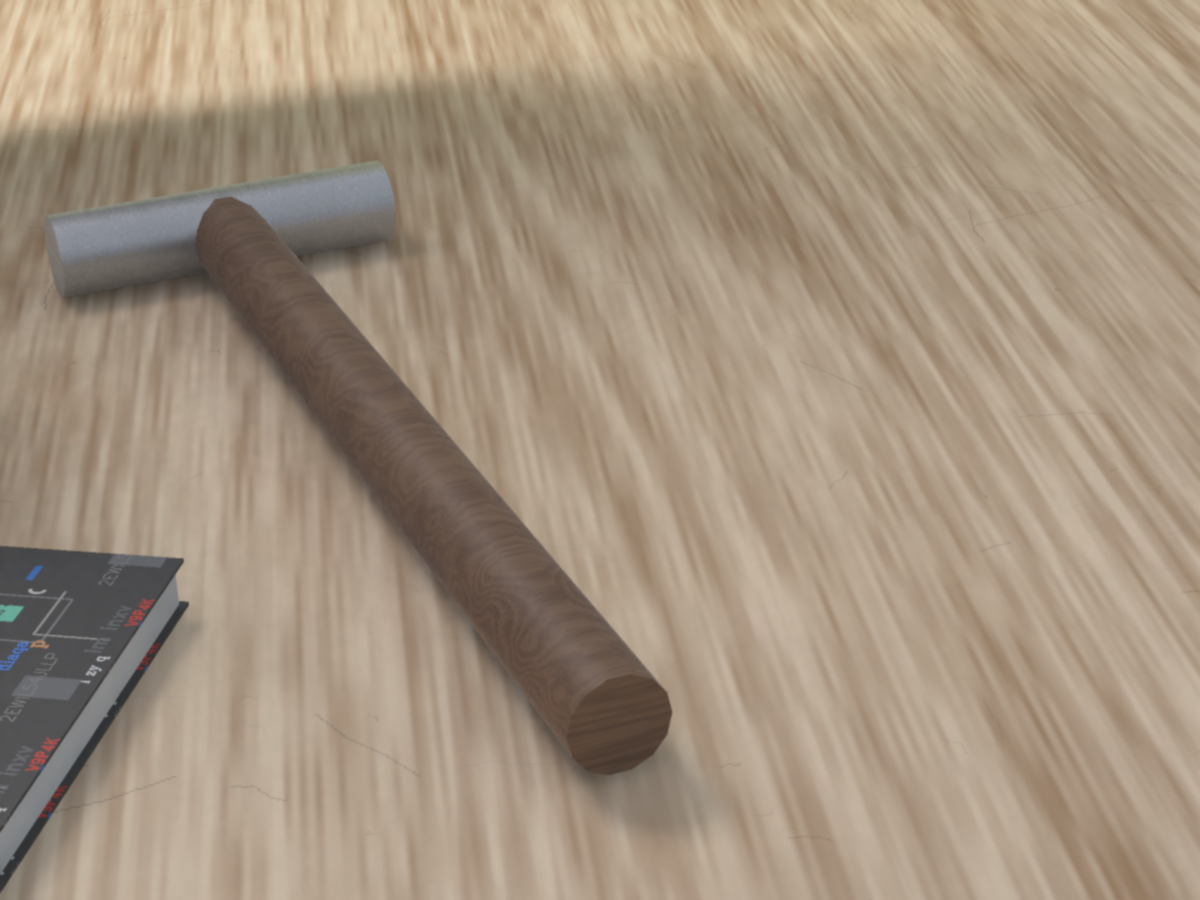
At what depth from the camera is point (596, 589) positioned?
613 millimetres

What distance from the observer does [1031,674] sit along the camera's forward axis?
0.57 meters

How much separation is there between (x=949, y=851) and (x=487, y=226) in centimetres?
37.6

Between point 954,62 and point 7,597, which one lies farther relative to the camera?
point 954,62

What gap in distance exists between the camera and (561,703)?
1.747 ft

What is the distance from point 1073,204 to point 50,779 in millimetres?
440

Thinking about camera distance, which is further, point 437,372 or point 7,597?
point 437,372

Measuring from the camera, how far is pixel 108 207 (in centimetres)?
78.6

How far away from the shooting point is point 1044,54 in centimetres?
98.6

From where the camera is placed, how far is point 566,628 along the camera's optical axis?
0.55 metres

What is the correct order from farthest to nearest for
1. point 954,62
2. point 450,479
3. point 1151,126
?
1. point 954,62
2. point 1151,126
3. point 450,479

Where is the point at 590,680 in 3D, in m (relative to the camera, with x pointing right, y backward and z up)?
(-0.002, -0.530, -0.049)

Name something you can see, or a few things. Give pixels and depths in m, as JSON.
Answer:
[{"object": "hammer", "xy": [382, 429], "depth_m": 0.643}]

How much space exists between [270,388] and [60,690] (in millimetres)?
187

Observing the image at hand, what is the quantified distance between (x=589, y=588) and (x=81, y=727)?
0.13m

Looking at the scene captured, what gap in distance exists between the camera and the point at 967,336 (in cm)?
74.4

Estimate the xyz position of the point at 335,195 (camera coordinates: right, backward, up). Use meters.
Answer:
(-0.086, -0.804, 0.083)

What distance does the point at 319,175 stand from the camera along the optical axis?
0.81 metres
